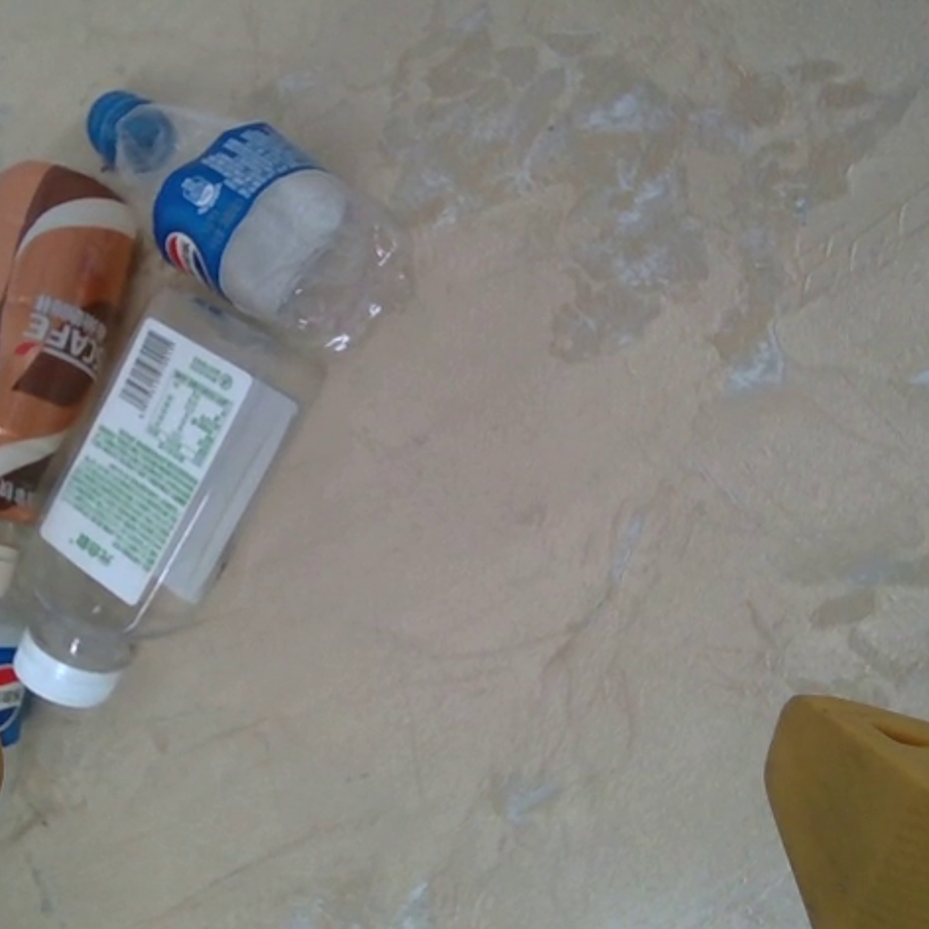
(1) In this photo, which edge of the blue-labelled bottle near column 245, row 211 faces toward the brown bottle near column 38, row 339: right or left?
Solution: left
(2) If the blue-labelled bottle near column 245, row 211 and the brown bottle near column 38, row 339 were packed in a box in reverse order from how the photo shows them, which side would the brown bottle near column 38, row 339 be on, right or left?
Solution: right
